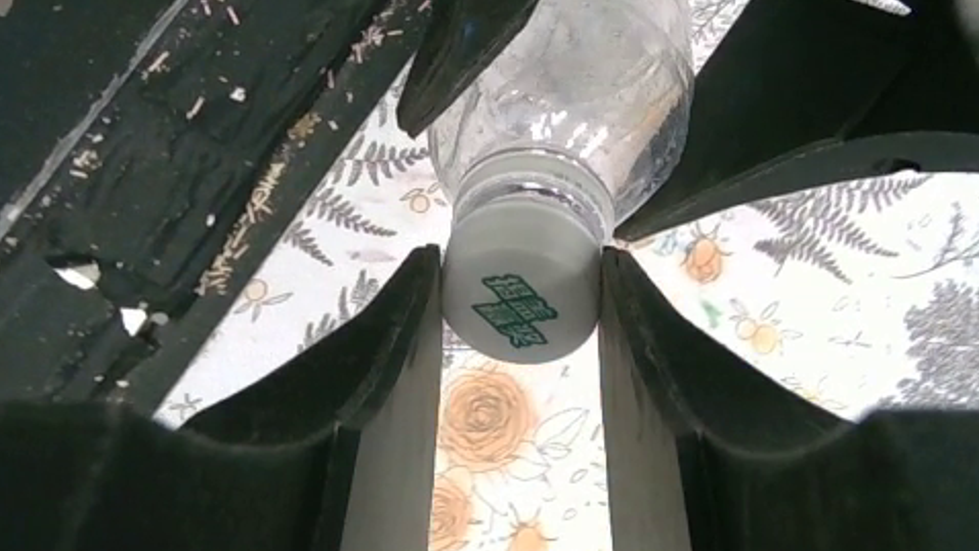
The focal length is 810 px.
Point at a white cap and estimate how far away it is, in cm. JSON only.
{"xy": [521, 273], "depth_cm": 13.8}
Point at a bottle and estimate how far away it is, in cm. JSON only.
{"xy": [558, 144], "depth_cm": 16.2}
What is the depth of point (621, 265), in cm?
13.2
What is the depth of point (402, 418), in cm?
7.7
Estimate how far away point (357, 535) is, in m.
0.060
